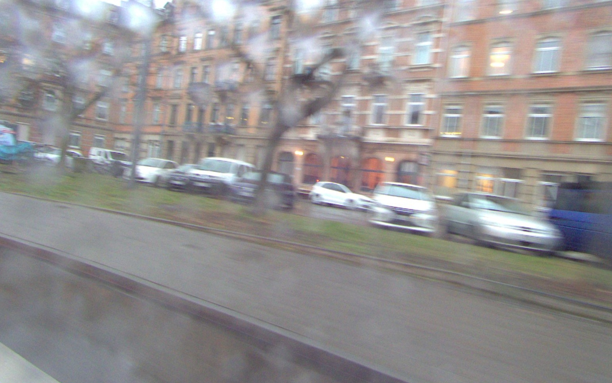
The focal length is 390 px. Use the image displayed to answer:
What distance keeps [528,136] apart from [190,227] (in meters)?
18.9

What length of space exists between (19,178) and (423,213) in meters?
16.3

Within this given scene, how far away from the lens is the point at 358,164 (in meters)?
26.5

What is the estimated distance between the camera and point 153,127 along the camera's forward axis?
43.0 metres

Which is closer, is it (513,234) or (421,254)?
(421,254)

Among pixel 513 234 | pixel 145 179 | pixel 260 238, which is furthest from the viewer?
pixel 145 179

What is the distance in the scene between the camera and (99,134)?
157 feet

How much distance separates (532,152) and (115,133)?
44651 millimetres

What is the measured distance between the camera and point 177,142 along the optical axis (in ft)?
132

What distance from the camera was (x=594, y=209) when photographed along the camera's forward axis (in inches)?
347

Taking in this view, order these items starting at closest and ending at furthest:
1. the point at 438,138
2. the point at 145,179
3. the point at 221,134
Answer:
the point at 145,179 < the point at 438,138 < the point at 221,134

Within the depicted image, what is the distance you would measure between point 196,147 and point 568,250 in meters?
33.8

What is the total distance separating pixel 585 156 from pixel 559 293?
1701cm

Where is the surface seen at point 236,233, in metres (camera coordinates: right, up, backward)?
(-1.46, -0.85, -8.31)

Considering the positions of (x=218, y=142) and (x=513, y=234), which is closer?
(x=513, y=234)

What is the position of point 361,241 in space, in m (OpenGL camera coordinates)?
(1.20, -1.03, -8.26)

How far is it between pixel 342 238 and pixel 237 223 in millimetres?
2589

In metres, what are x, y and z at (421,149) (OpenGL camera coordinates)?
(7.07, 2.45, -23.51)

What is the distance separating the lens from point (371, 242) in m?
8.28

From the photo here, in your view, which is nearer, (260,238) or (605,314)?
(605,314)

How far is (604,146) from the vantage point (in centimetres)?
1805

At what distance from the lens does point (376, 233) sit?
9.73 m

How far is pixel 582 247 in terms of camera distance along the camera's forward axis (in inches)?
356
